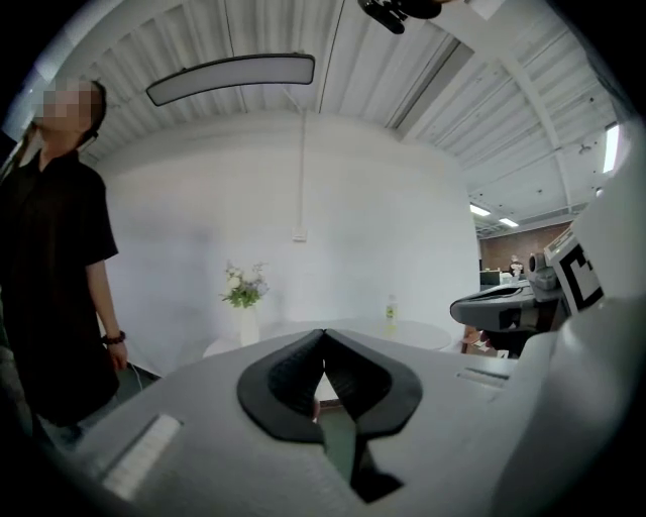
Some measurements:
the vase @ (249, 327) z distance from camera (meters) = 0.503
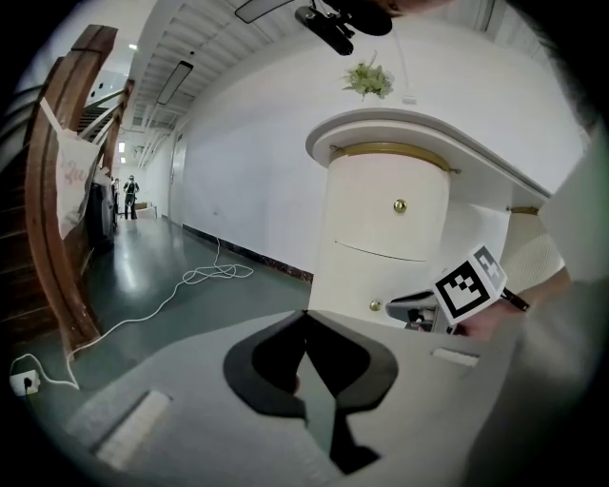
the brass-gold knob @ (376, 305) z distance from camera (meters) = 0.306
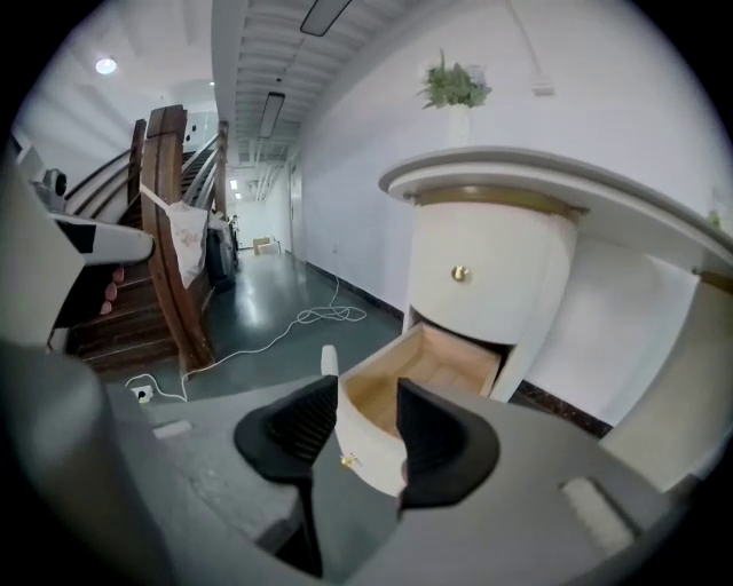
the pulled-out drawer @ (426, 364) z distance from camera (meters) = 0.431
